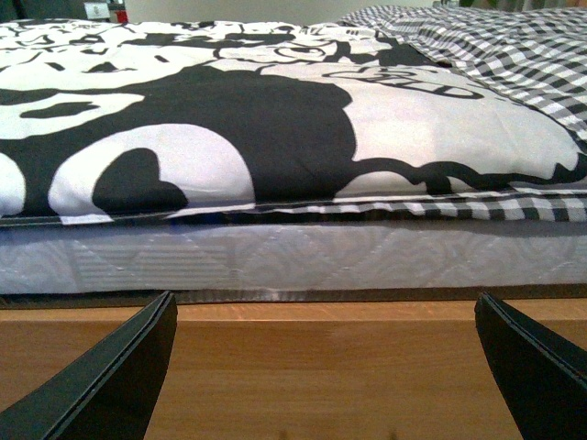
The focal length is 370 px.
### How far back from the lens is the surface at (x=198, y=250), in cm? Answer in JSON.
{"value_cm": 22.8}

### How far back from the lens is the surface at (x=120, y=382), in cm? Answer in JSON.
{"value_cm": 7.1}

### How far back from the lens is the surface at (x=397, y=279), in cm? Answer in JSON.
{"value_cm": 24.4}

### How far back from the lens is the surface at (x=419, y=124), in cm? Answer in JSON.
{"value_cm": 23.3}

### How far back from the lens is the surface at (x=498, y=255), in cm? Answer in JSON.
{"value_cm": 23.4}

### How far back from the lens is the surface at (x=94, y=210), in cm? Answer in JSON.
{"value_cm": 20.3}

